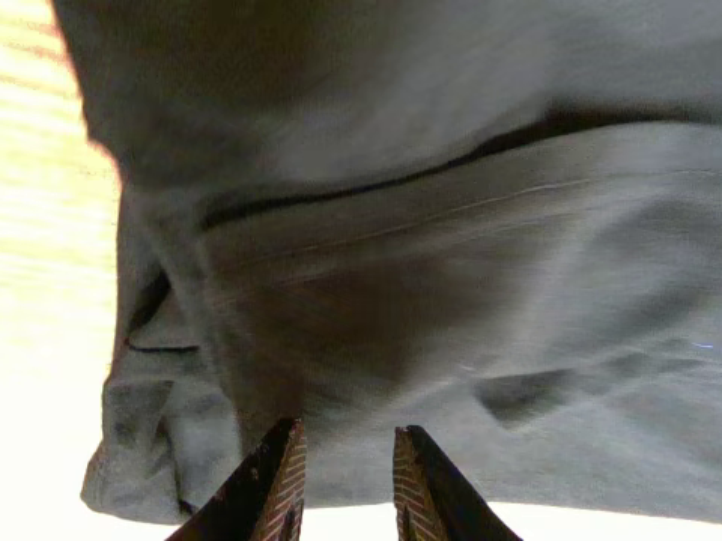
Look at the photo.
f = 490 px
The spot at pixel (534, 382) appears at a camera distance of 17.5 cm.
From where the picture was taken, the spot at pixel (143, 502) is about 17.6 cm away.
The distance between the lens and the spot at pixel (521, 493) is 22.0 cm.
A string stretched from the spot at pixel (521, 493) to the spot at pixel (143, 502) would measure 15.9 cm.
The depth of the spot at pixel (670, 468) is 21.1 cm.
